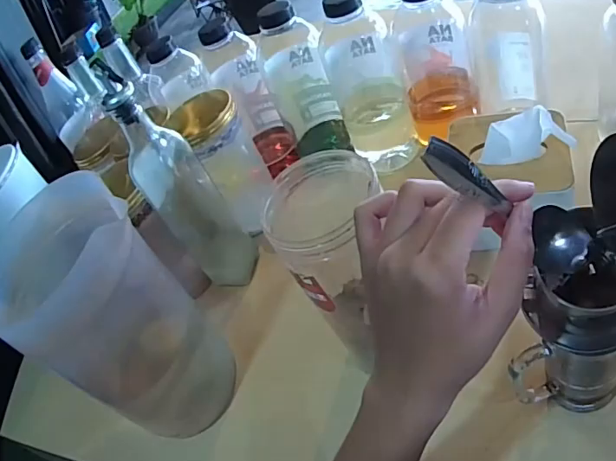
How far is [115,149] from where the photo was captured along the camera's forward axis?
634 mm

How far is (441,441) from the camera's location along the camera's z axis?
0.427 metres

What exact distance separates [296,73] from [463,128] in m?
0.246

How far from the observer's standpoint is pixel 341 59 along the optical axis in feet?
2.017

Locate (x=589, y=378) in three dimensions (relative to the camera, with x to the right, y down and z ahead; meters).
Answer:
(0.212, 0.116, 0.356)

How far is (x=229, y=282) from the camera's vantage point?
633 mm

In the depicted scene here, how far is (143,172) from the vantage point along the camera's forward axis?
0.530 metres

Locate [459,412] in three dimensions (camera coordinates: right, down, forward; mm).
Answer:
(126, 160, 432)

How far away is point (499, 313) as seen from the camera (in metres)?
0.244

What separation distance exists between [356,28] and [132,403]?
0.464 metres

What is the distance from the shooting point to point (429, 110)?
643mm

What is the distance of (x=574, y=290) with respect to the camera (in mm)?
323

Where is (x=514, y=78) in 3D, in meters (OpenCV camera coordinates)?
(0.241, -0.189, 0.595)

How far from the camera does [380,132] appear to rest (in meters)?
0.646
